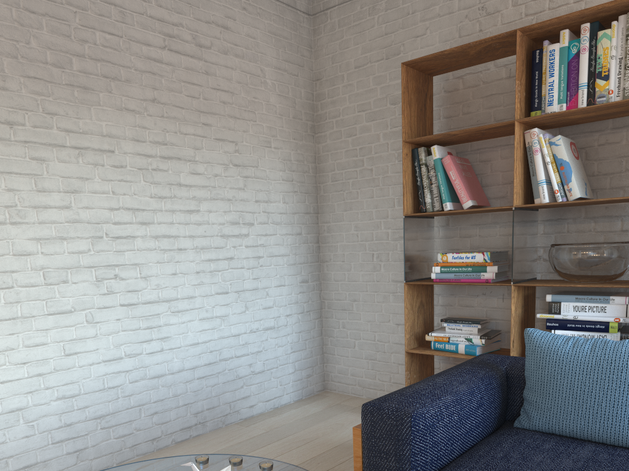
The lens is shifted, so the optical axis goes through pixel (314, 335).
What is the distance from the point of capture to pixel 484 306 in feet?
11.1

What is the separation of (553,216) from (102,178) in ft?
8.14

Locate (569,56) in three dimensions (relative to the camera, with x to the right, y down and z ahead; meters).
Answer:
(1.22, -1.34, 2.57)

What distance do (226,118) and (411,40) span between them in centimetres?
128

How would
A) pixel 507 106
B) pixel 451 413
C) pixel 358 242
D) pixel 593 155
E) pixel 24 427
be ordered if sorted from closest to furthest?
1. pixel 451 413
2. pixel 24 427
3. pixel 593 155
4. pixel 507 106
5. pixel 358 242

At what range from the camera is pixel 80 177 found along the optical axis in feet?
8.94

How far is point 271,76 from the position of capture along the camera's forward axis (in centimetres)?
365

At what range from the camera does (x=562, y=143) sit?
2637 mm

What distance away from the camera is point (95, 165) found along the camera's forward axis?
278 cm

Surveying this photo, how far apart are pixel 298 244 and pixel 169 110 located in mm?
1314

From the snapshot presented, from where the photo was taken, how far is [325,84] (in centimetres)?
392

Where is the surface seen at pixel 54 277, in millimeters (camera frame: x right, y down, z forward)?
(-1295, -287, 2665)

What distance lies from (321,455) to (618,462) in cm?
160

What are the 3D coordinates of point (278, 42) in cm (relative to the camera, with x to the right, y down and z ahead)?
(-25, -202, 368)

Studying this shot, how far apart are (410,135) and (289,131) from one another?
40.7 inches

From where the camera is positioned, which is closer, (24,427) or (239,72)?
(24,427)

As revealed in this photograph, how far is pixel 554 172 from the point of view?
2.68 metres

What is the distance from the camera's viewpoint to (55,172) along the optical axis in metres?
2.63

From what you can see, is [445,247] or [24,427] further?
[445,247]

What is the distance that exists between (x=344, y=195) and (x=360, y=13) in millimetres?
1202

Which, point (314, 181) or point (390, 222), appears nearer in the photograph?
point (390, 222)

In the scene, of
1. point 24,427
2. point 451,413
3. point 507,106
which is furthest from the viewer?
point 507,106

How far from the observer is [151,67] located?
117 inches
